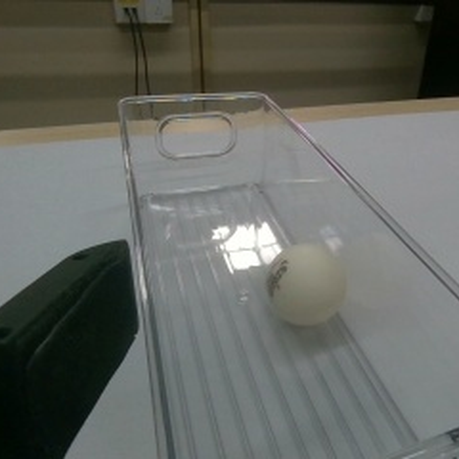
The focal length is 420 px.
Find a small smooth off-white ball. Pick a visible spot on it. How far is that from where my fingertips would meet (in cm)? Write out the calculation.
Where the fingertips would meet: at (322, 257), depth ≈ 11.4 cm
Small smooth off-white ball: at (308, 285), depth ≈ 19.3 cm
Forward = object depth - fingertip depth = 19.3 - 11.4 = 7.9 cm
Right of the fingertips ≈ 0.0 cm
Down from the fingertips ≈ 1.8 cm
Total distance = √(forward² + right² + down²) = √(7.9² + 0.0² + 1.8²) = 8.1 cm
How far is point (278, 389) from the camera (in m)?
0.19
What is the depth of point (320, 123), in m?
0.46
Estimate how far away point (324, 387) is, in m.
0.19
